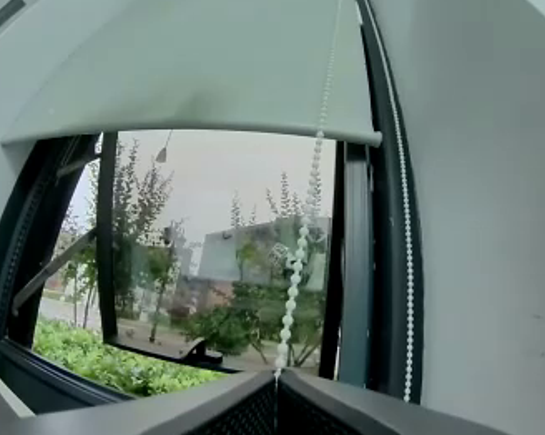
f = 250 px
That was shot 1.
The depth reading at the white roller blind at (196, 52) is 0.435m.
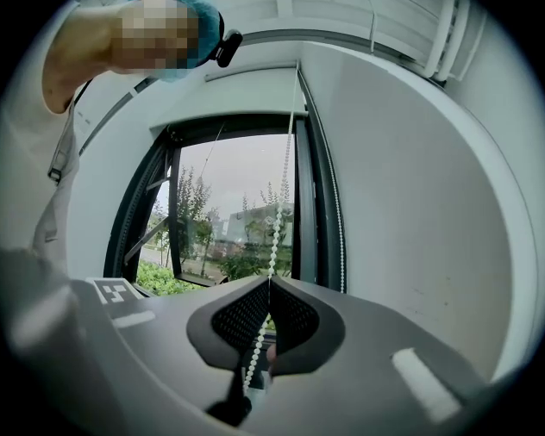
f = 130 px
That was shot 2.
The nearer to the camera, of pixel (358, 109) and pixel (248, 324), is pixel (248, 324).
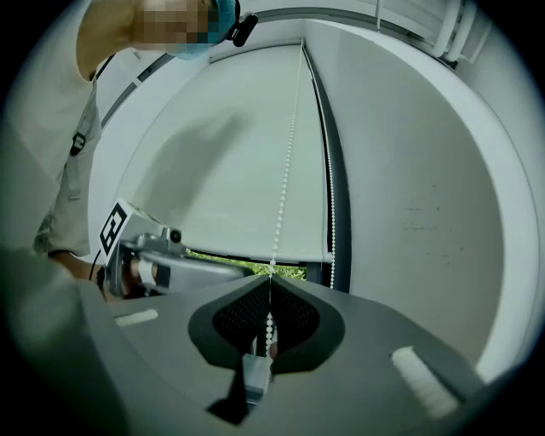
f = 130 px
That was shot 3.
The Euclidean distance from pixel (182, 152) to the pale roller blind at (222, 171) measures 0.172m.
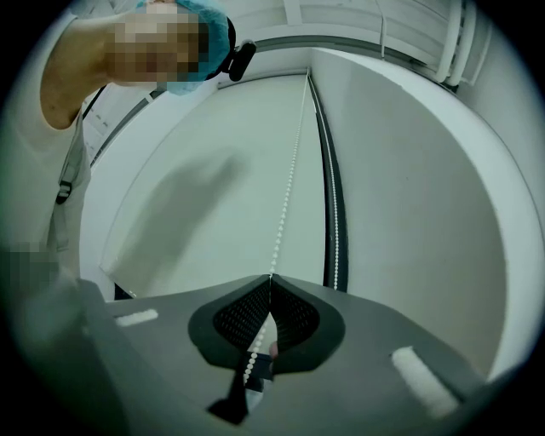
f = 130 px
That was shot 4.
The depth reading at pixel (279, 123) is 0.392m.
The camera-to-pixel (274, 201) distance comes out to 0.284m.
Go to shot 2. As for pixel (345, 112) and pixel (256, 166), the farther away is pixel (256, 166).
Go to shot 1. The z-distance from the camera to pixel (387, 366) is 0.209m.
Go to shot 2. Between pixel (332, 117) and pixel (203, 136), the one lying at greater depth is pixel (203, 136).
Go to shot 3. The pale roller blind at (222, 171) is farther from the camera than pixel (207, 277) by 0.193m.
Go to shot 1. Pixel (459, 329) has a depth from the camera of 0.149m.
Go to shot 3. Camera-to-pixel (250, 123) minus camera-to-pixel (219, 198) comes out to 0.051m.
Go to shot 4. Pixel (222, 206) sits 0.289m from the camera.
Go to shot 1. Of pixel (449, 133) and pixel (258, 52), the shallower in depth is pixel (449, 133).
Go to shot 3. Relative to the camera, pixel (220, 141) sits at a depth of 0.307m.
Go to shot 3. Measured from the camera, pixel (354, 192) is 0.223m away.
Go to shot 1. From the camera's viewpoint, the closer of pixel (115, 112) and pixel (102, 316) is pixel (115, 112).
